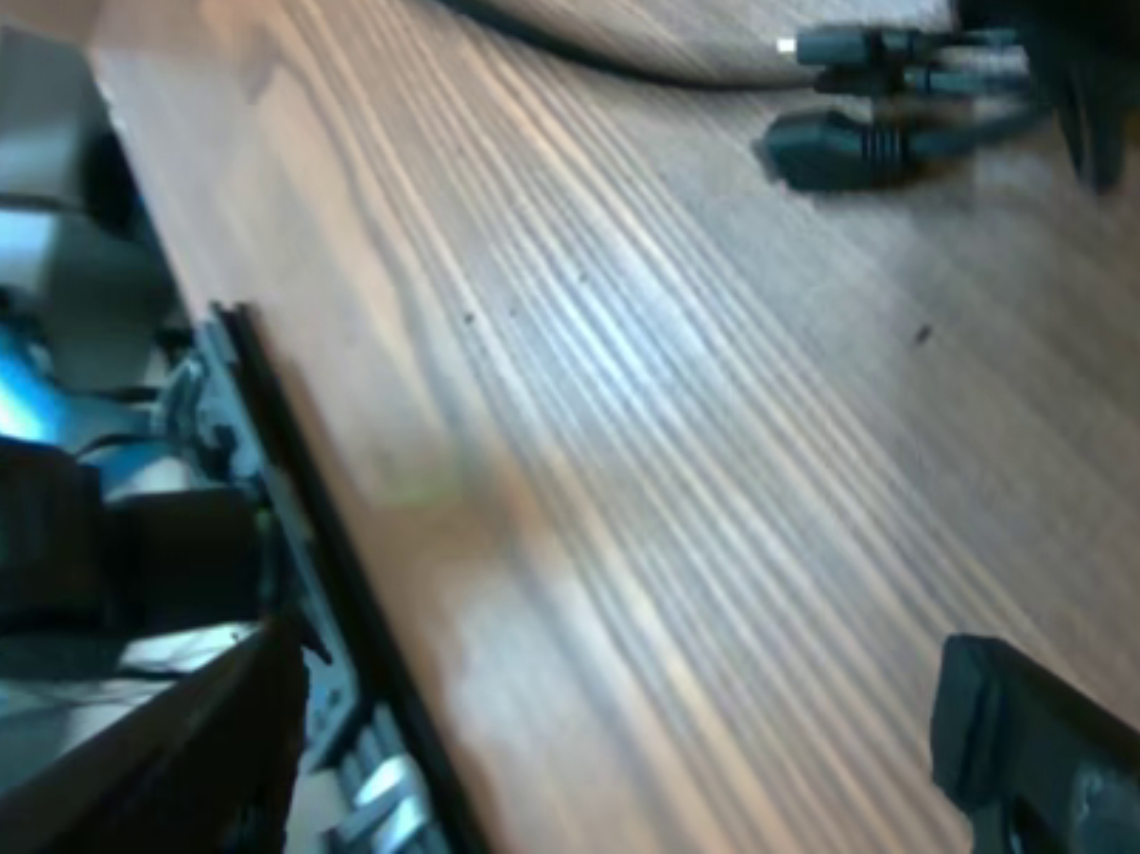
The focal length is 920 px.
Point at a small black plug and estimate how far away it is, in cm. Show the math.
Location: (829, 154)
Opposite edges: (761, 151), (908, 151)
Apparent span = 908 - 761 = 147 px
Actual span ≈ 3.8 cm
Depth = focal length * actual span / apparent span = 920 * 3.8 / 147 = 23.8 cm
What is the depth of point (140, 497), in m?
0.390
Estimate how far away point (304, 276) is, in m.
0.459
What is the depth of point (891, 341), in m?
0.230
